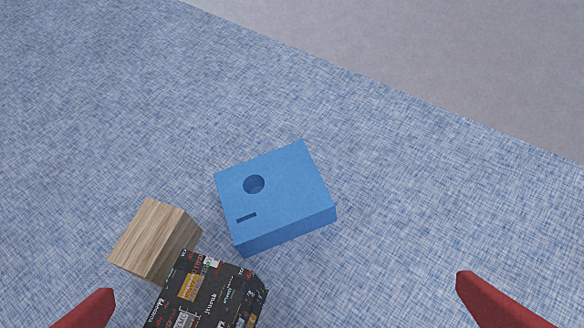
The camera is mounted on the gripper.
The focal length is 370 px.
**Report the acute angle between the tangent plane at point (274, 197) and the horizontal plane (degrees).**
0 deg

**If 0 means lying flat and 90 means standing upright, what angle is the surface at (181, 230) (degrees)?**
90 deg

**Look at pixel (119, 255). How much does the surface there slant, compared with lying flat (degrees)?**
0 deg

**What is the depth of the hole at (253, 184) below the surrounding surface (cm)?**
2.7 cm

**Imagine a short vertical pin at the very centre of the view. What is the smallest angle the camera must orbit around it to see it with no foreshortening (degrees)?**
57 deg

